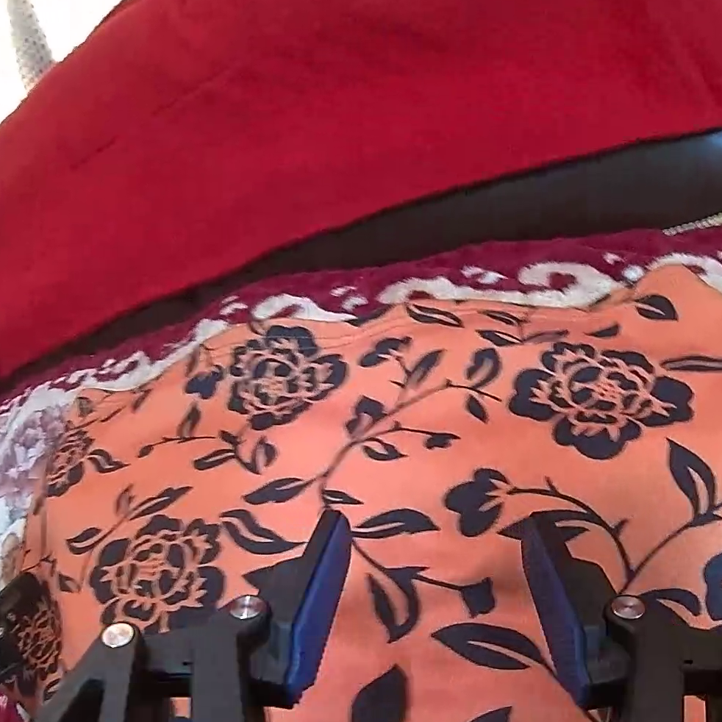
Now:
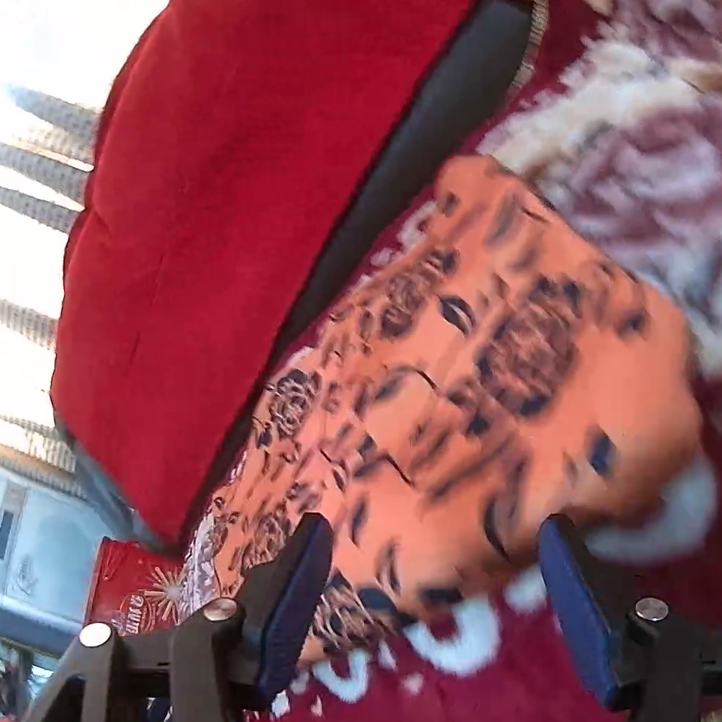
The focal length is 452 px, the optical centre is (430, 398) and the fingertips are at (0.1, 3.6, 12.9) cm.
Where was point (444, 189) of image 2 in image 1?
[649, 283]
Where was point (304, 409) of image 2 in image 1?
[291, 396]
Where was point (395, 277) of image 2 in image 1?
[552, 336]
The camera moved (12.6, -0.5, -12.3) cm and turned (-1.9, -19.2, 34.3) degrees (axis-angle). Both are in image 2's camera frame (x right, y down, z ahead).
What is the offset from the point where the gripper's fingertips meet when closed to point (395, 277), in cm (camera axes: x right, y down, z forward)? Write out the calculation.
Same point in image 1: (552, 336)
Lens distortion: small
With the camera's turn undone = (552, 336) rotated by (1.9, 19.2, -34.3) degrees = (655, 196)
Parallax in x = 655 - 395 = 260 px
Pixels from centre = 655 - 430 = 225 px
Depth = (focal length * move right - pixels from centre * move ahead) / parallax = (452 * 12.6 - 225 * (-12.3)) / 260 = (5695.2 - (-2767.5)) / 260 = 8462.7 / 260 = 32.5 cm
Right of the camera ≈ -2.6 cm
Down from the camera ≈ -9.0 cm
From the fingertips = (right, down, depth) - fingertips = (-2.6, -9.0, 32.5) - (0.1, 3.6, 12.9) = (-2.7, -12.6, 19.6) cm
If I closed now, would that point be between the fingertips? no
